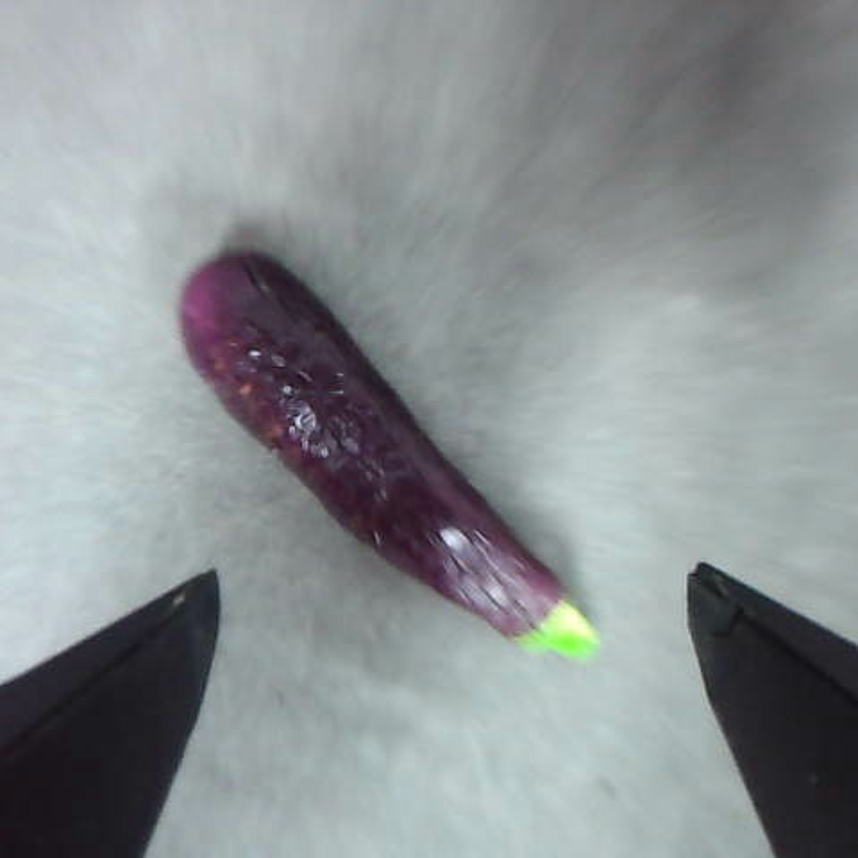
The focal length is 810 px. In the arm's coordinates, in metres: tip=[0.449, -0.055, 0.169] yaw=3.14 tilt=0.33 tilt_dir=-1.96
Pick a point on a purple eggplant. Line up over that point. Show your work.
Purple eggplant: pixel (361, 463)
Spot straight below the gripper: (409, 500)
Gap right in the image: about -0.014 m
Gap up in the image: about 0.011 m
Image right, in the arm's axes = (cos(yaw), sin(yaw)) = (cos(3.14), sin(3.14)) = (-1.000, 0.002)
Image up, in the arm's axes = (-sin(yaw), cos(yaw)) = (-0.002, -1.000)
Move = gap right * image right + gap up * image up = -0.014 * (-1.000, 0.002) + 0.011 * (-0.002, -1.000) = (0.014, -0.011) m
New position = tip + move = (0.449, -0.055) + (0.014, -0.011) = (0.463, -0.066) m
Distance to move = sqrt(0.014^2 + (-0.011)^2) = 0.018 m
Lined up to begin with (within 0.02 m)? 0.018 < 0.02, so yes
